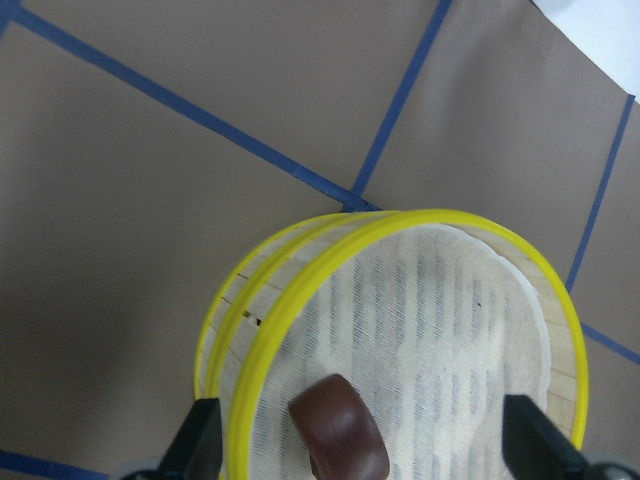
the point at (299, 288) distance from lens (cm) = 21.1
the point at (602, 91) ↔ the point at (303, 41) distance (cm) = 31.4
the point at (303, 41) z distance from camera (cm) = 33.4
